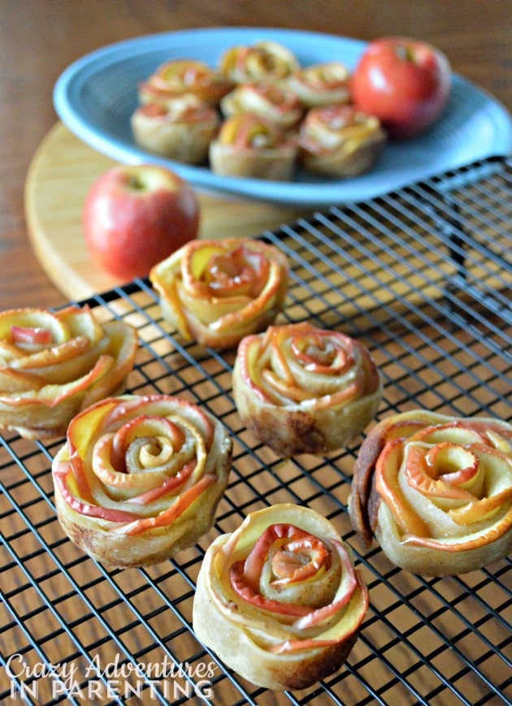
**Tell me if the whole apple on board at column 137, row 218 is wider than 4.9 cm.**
yep

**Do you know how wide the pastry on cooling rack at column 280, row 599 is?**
7.1 cm

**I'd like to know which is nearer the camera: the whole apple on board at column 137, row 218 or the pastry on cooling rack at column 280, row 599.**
the pastry on cooling rack

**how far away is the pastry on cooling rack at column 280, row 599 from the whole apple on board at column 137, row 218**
29.9 cm

